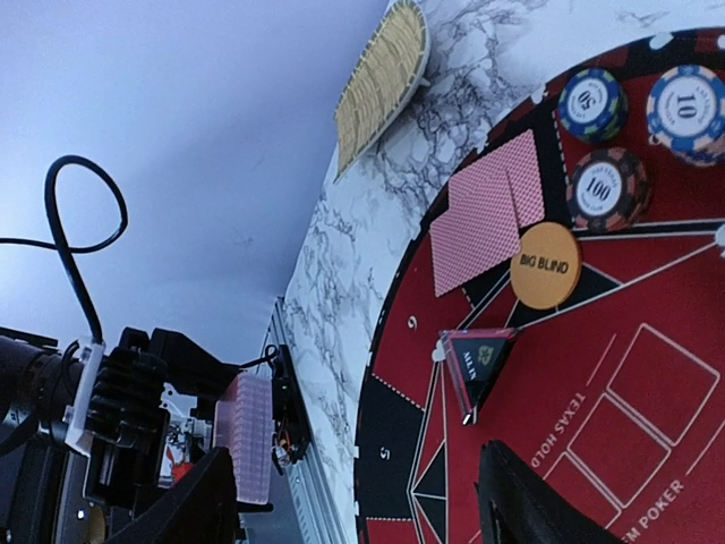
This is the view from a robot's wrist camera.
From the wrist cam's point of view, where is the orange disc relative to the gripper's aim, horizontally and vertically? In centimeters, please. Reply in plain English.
Needs 10.5cm right and 0.4cm up to point at the orange disc.
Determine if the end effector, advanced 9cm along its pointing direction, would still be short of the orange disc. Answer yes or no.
Yes
